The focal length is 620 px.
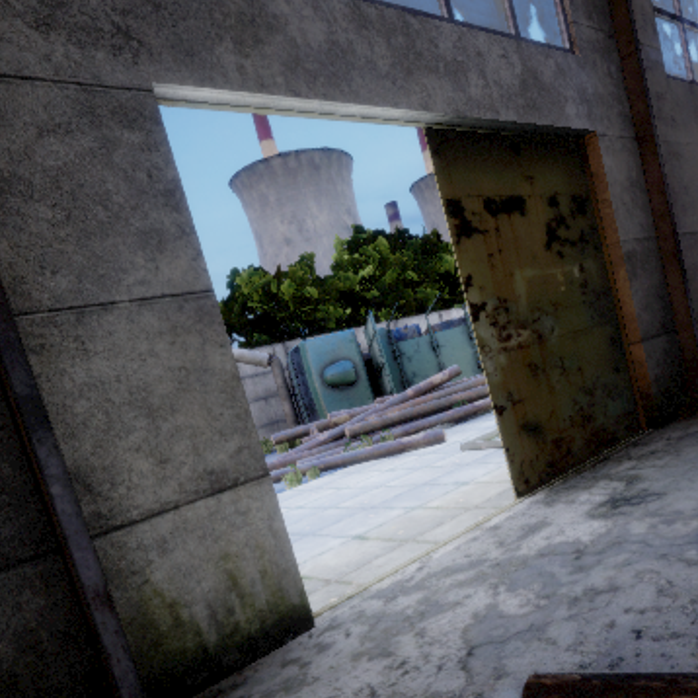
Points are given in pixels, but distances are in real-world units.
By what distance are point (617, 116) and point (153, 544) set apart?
7765 millimetres

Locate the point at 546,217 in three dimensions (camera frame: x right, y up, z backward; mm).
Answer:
(2377, 1516, -7405)

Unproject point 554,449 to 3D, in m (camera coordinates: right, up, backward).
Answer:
(2.36, -1.15, -6.74)

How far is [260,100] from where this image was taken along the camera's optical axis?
5.24 meters

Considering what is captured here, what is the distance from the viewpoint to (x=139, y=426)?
410cm

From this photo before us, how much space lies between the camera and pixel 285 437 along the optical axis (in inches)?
682

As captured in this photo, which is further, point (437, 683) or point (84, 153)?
point (84, 153)

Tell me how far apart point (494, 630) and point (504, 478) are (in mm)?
4582

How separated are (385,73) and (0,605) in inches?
198

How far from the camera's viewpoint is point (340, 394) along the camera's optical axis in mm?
20182

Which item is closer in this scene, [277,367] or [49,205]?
[49,205]

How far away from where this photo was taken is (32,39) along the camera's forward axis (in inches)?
168

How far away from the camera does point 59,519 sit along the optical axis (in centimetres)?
351

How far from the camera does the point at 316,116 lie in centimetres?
565

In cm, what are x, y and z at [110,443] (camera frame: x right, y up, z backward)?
(-141, -60, -398)

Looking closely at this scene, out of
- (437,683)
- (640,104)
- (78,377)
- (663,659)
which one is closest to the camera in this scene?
(663,659)

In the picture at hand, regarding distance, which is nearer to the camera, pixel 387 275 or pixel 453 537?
pixel 453 537

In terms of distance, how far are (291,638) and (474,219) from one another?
447cm

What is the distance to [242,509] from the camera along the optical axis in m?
4.34

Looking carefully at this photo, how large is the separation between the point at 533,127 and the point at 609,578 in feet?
17.6

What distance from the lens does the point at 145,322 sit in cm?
426

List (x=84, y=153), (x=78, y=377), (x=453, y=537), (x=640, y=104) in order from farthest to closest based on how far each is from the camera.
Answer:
(x=640, y=104) > (x=453, y=537) > (x=84, y=153) > (x=78, y=377)

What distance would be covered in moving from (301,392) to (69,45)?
1730cm
